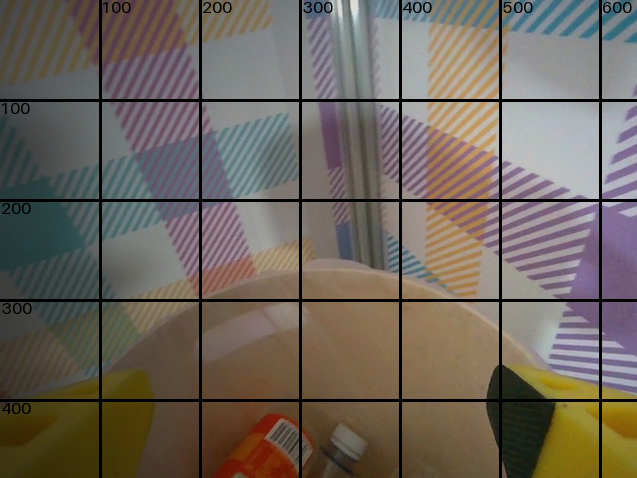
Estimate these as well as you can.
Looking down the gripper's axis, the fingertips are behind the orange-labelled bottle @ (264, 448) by 0.128 m.
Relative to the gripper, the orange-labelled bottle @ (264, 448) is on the left.
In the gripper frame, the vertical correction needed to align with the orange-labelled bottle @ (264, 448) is 0.200 m down.
